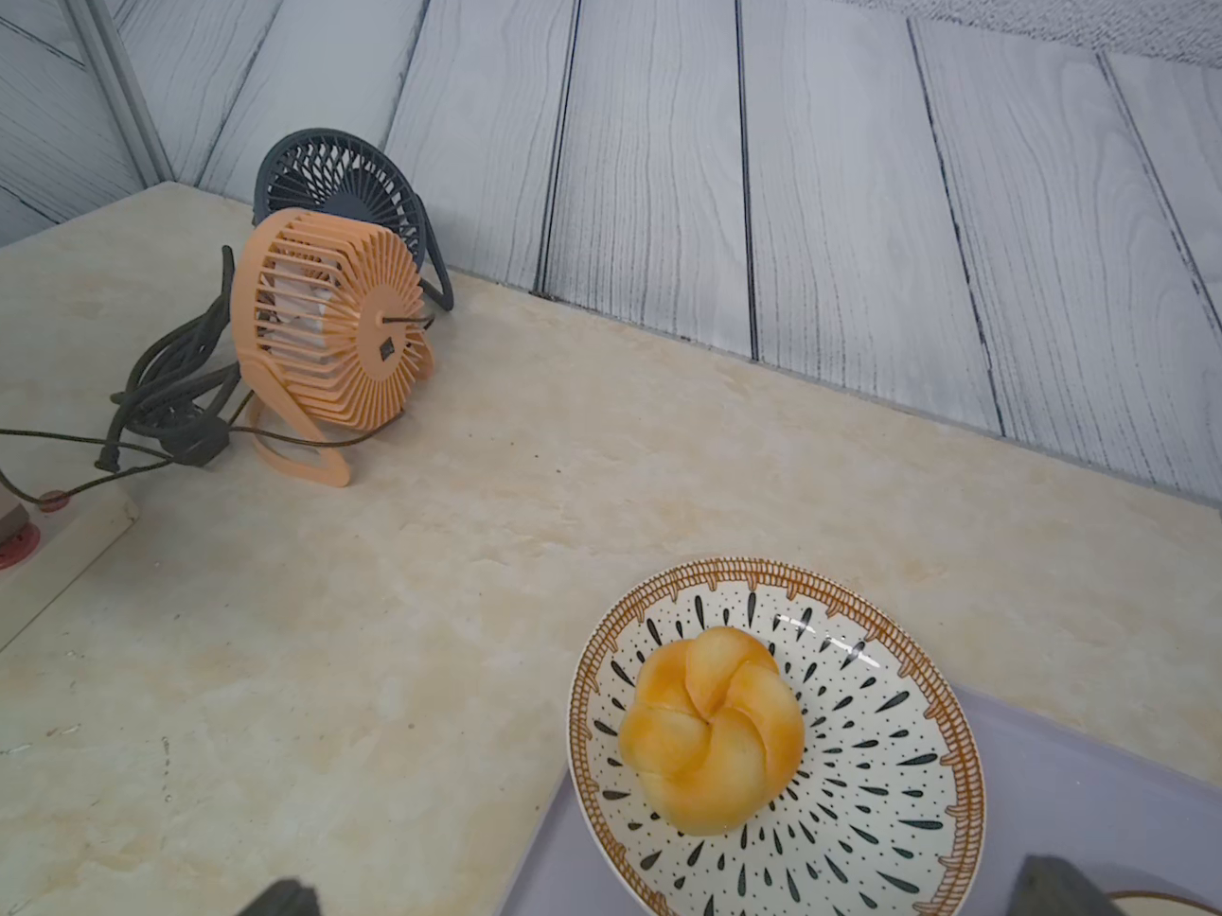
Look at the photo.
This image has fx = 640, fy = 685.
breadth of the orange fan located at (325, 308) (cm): 12.5
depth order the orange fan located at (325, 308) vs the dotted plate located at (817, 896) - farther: orange fan
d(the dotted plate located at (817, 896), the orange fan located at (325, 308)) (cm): 39.4
